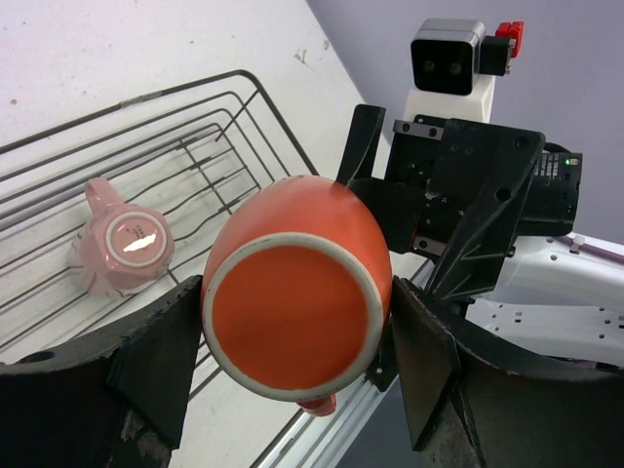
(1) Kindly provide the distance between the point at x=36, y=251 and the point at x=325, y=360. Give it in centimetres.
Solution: My estimate is 39.2 cm.
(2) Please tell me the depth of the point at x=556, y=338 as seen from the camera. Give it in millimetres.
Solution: 441 mm.
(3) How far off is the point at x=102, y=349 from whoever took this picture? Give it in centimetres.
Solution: The point at x=102, y=349 sits about 8.0 cm away.
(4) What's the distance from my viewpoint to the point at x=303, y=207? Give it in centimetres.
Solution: Estimated at 13.2 cm.
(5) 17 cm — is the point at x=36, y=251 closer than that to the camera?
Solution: No
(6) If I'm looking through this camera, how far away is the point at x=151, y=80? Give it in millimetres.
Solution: I'd estimate 503 mm.
